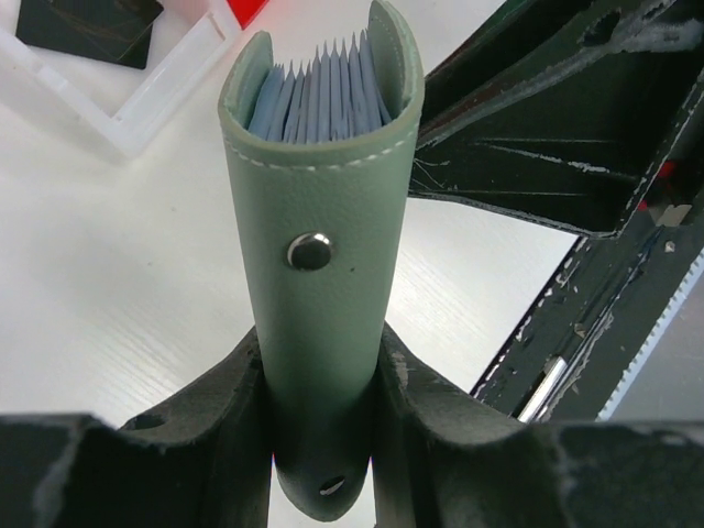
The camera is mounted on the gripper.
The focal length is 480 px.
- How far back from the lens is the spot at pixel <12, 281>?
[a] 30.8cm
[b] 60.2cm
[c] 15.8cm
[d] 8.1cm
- a
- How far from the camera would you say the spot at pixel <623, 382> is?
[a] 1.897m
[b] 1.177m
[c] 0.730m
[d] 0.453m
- d
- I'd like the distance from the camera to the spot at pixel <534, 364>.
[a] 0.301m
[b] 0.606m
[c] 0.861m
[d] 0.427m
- d
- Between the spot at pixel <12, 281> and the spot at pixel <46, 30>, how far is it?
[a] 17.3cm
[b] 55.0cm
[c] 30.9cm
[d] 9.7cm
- a
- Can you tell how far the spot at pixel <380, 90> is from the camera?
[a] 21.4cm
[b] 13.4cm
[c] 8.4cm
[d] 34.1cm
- c
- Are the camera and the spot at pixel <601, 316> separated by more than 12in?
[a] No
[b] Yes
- b
